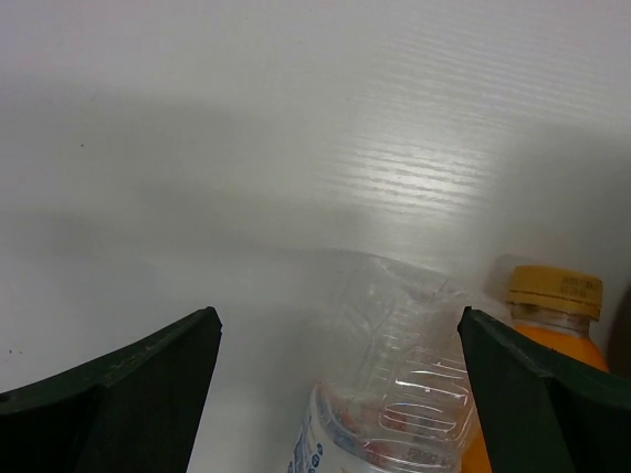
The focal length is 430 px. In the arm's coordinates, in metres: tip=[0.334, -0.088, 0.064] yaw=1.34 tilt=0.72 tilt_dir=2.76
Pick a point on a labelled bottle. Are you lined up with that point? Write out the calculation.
Labelled bottle: at (374, 464)
Going straight down, the gripper lands at: (326, 284)
Offset right in the picture ~ 0.014 m
Offset up in the picture ~ -0.059 m
Picture right, in the arm's axes = (cos(yaw), sin(yaw)) = (cos(1.34), sin(1.34)) = (0.229, 0.973)
Picture up, in the arm's axes = (-sin(yaw), cos(yaw)) = (-0.973, 0.229)
Move = offset right * picture right + offset up * picture up = 0.014 * (0.229, 0.973) + (-0.059) * (-0.973, 0.229) = (0.061, 0.000) m
Goal = tip + move = (0.334, -0.088) + (0.061, 0.000) = (0.395, -0.088) m
Length of the move = sqrt(0.061**2 + 0.000**2) = 0.061 m
Lined up (within 0.02 m)? 0.061 >= 0.02, so no
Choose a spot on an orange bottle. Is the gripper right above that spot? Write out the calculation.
Orange bottle: at (554, 303)
Going straight down, the gripper lands at: (326, 284)
Offset right in the picture ~ 0.099 m
Offset up in the picture ~ -0.005 m
Picture right, in the arm's axes = (cos(yaw), sin(yaw)) = (cos(1.34), sin(1.34)) = (0.229, 0.973)
Picture up, in the arm's axes = (-sin(yaw), cos(yaw)) = (-0.973, 0.229)
Move = offset right * picture right + offset up * picture up = 0.099 * (0.229, 0.973) + (-0.005) * (-0.973, 0.229) = (0.028, 0.095) m
Goal = tip + move = (0.334, -0.088) + (0.028, 0.095) = (0.362, 0.007) m
Length of the move = sqrt(0.028**2 + 0.095**2) = 0.099 m
Lined up (within 0.02 m)? 0.099 >= 0.02, so no
